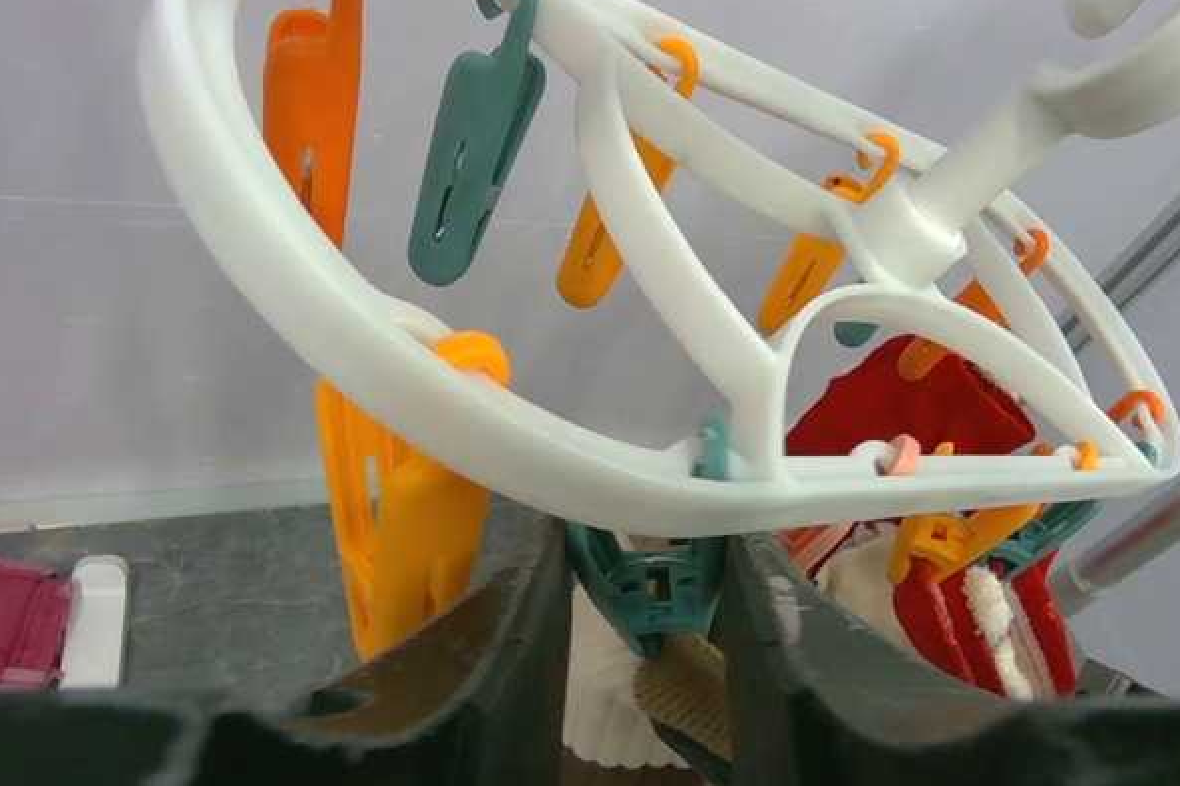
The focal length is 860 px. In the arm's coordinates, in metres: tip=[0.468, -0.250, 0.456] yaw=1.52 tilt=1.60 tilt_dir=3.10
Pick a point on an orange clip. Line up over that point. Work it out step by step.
Orange clip: at (816, 255)
Where the gripper would land: (647, 534)
Error right in the picture ≈ 0.038 m
Error up in the picture ≈ 0.079 m
Picture right, in the arm's axes = (cos(yaw), sin(yaw)) = (cos(1.52), sin(1.52)) = (0.051, 0.999)
Picture up, in the arm's axes = (-sin(yaw), cos(yaw)) = (-0.999, 0.051)
Move = error right × picture right + error up × picture up = 0.038 × (0.051, 0.999) + 0.079 × (-0.999, 0.051) = (-0.077, 0.042) m
Goal = tip + move = (0.468, -0.250) + (-0.077, 0.042) = (0.391, -0.208) m
Length of the move = √((-0.077)² + 0.042²) = 0.088 m
Lined up already (within 0.02 m)? 0.088 ≥ 0.02, so no
